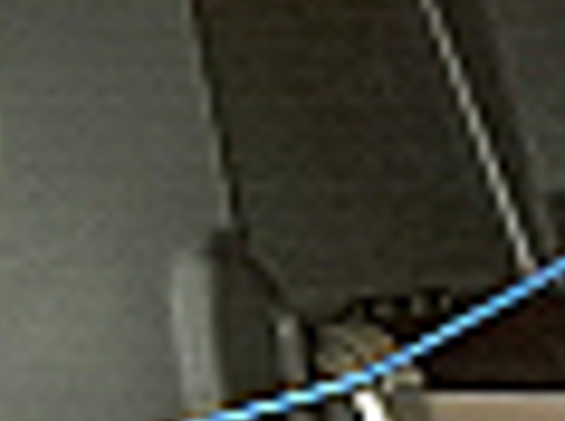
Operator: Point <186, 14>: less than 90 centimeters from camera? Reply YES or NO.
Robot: YES
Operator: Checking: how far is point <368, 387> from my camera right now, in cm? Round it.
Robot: about 37 centimeters
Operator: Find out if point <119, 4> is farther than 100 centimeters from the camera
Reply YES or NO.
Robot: NO
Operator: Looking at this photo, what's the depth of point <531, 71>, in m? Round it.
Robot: about 0.57 meters
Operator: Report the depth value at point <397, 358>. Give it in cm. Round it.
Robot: about 37 centimeters
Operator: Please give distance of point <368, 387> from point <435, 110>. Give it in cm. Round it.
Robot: about 24 centimeters
